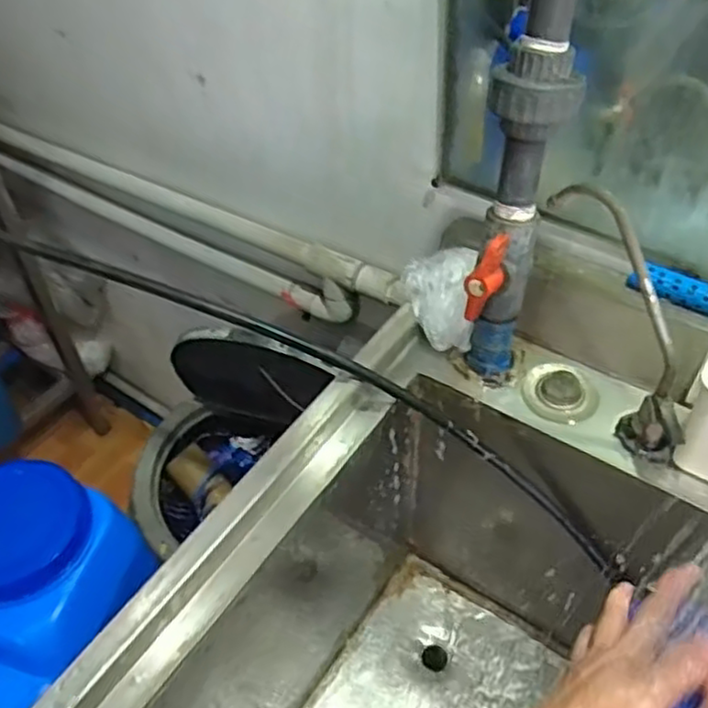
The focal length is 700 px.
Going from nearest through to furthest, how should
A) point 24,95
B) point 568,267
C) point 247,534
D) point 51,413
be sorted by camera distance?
point 247,534 → point 568,267 → point 24,95 → point 51,413

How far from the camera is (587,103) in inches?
25.34

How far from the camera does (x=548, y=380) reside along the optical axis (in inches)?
26.97

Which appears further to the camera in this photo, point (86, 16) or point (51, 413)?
point (51, 413)

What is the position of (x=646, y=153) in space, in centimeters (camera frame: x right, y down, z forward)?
(25.9, -17.8, 62.5)

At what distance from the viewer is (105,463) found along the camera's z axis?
1.864 metres

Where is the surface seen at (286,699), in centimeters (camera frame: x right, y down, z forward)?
(-8.4, 42.8, 87.4)

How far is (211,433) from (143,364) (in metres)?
0.784

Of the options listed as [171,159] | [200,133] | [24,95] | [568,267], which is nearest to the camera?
[568,267]

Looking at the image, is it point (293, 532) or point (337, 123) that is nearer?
point (293, 532)

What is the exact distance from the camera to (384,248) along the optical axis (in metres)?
0.901

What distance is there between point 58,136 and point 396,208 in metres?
0.727

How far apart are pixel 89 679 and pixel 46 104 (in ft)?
3.458

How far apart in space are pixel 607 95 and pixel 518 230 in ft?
0.525

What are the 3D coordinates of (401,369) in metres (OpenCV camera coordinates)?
(0.049, 0.016, 0.728)

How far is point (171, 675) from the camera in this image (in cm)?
52.3

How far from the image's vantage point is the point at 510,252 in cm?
61.4

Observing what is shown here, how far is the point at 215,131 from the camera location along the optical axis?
979 millimetres

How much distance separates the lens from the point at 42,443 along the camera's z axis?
1.754 meters

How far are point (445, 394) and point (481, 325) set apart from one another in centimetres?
9.8

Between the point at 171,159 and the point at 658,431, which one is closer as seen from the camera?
the point at 658,431

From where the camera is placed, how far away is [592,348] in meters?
0.711

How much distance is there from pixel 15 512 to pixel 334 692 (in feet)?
1.572
